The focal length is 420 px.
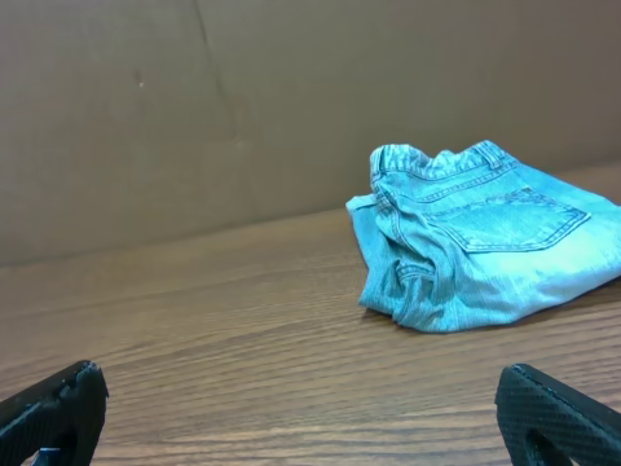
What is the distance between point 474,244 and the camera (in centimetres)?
38.5

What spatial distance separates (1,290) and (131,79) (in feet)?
1.237

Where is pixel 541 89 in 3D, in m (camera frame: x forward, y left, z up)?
(0.561, -0.307, 0.190)

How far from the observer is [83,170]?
612 mm

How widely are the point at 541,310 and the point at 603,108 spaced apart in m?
0.369

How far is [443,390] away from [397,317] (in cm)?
7.6

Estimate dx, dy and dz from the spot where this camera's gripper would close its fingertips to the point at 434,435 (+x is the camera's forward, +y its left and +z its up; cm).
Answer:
(18.7, -8.5, -10.1)

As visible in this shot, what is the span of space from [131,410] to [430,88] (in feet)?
1.666

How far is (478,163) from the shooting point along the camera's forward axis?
0.501m

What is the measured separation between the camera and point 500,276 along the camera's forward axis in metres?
0.352

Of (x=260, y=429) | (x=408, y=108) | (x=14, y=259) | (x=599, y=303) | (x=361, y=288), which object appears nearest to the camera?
(x=260, y=429)

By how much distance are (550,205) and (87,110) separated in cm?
58.1

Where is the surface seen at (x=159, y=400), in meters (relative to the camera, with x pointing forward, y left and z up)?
(0.356, 0.130, -0.144)

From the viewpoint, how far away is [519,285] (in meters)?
0.346

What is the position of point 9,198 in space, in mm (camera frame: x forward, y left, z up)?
(636, 468, 53)

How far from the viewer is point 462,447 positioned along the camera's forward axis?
271 millimetres

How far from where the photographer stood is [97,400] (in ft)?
0.301

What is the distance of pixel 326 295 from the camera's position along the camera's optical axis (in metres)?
0.450

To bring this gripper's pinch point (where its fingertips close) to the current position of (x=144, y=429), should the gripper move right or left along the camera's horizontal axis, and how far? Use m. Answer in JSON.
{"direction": "left", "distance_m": 0.131}

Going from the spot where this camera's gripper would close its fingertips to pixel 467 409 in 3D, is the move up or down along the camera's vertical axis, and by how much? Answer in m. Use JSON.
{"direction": "down", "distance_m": 0.089}

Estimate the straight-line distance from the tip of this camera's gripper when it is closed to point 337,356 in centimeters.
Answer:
28.1

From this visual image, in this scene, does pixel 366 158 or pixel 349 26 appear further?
pixel 366 158

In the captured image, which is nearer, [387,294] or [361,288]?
[387,294]

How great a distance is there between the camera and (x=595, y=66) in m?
0.546

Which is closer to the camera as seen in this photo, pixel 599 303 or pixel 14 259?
pixel 599 303

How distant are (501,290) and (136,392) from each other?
12.90 inches

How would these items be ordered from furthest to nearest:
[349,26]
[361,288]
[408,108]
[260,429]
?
[408,108] → [349,26] → [361,288] → [260,429]
